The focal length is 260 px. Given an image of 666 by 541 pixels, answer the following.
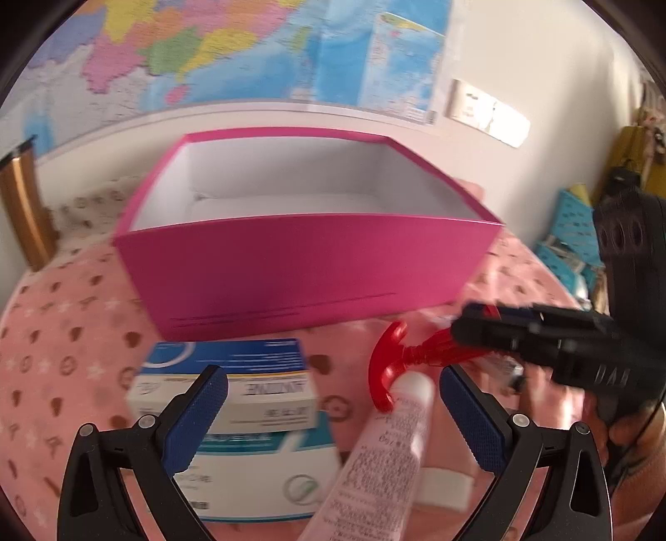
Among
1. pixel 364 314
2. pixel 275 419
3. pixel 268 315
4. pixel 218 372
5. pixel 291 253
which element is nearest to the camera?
pixel 218 372

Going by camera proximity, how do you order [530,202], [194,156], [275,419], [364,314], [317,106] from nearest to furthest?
[275,419], [364,314], [194,156], [317,106], [530,202]

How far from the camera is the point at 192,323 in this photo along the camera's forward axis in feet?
0.53

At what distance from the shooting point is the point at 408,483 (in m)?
0.10

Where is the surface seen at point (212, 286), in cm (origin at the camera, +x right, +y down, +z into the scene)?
(-7.4, -0.4, 14.4)

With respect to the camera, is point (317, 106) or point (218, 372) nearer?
point (218, 372)

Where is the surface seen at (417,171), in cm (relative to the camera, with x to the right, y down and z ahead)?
(10.5, -15.5, 28.8)

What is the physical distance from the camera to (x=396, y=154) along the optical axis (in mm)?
321

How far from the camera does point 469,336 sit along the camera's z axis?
0.410 feet

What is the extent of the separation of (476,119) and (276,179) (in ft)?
1.34

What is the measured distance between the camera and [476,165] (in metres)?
0.44

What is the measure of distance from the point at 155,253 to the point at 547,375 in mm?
356

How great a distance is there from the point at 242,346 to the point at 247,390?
4.3cm

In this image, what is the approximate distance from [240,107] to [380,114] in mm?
219

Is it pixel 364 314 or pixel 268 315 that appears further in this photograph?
pixel 364 314

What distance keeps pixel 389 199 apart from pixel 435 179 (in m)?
0.10

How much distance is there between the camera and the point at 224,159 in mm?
286

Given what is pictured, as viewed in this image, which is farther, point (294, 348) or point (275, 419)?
point (294, 348)

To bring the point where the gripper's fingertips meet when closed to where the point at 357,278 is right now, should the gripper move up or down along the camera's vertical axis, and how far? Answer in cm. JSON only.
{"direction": "up", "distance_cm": 4.5}

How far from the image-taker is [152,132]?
0.25 metres

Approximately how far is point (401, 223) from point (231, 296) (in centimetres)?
11.7

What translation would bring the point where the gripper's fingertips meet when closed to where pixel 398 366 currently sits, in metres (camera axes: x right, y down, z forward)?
(0.043, 0.014, 0.032)

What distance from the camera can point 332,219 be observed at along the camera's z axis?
135 millimetres

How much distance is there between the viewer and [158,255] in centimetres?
11.5

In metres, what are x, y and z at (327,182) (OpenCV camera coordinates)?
(-0.010, -0.167, 0.365)

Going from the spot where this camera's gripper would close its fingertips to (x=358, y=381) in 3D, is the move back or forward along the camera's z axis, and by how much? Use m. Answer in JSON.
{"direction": "forward", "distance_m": 0.051}

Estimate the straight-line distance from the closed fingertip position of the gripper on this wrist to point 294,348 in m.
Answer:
0.04
